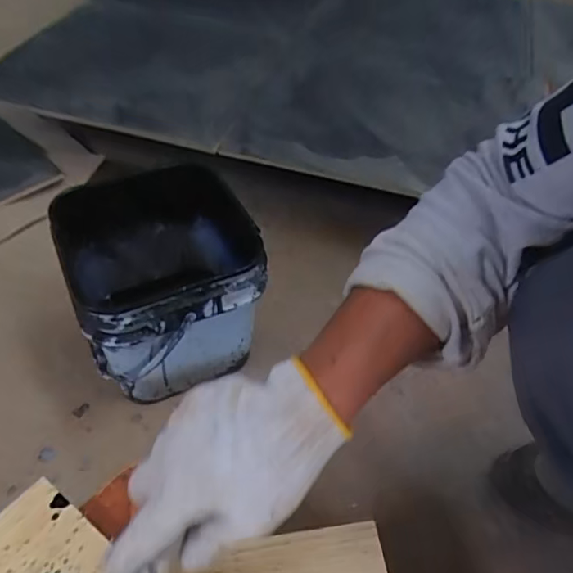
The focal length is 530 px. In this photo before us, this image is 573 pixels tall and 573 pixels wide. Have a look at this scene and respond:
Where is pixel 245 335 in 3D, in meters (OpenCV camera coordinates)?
(-0.050, 0.060, 0.655)

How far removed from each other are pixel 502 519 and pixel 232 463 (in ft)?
1.40

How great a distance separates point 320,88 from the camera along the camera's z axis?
102.6cm

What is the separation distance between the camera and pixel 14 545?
0.43 metres

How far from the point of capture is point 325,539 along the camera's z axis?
1.500 feet

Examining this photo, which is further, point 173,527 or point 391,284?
point 391,284

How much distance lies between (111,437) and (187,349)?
14.1 cm

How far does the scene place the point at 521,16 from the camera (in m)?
1.23

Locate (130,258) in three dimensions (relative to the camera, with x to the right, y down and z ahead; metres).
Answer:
(-0.208, -0.038, 0.711)

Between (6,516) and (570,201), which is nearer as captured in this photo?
(570,201)

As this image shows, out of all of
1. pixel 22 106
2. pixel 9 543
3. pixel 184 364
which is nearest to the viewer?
pixel 9 543

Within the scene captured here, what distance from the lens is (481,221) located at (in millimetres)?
369

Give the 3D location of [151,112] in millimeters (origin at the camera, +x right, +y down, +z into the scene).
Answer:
(-220, -282, 867)

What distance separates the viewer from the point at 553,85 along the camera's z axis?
1.09m

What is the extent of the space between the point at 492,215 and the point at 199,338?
34.7 centimetres

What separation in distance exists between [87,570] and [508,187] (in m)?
0.43

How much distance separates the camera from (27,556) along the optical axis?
0.43 m

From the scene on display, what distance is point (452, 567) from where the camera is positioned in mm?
596

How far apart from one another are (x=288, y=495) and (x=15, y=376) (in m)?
0.49

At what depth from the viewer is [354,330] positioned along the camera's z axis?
1.134 ft

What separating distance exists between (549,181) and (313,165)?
0.50m

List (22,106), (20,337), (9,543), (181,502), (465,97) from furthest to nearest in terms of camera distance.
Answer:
(465,97) → (22,106) → (20,337) → (9,543) → (181,502)

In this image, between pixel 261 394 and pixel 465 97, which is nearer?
pixel 261 394
